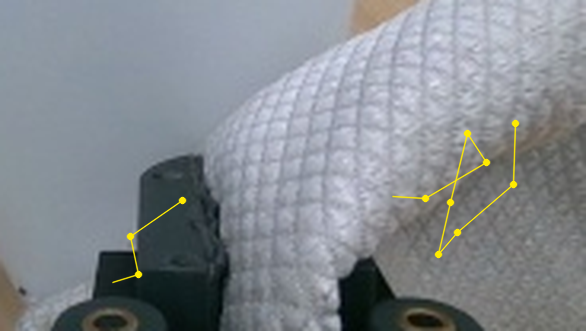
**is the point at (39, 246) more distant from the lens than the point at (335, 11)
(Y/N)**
Y

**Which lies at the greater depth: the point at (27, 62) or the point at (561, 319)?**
Comparing the point at (27, 62) with the point at (561, 319), the object at greater depth is the point at (561, 319).

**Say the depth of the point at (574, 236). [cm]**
The point at (574, 236) has a depth from the camera of 11.4 centimetres.

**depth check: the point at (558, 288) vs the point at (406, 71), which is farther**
Checking the point at (558, 288) against the point at (406, 71), the farther from the camera turns out to be the point at (558, 288).

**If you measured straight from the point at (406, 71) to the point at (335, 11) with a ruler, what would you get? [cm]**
Measured in 3D, the distance from the point at (406, 71) to the point at (335, 11) is 2.0 centimetres.

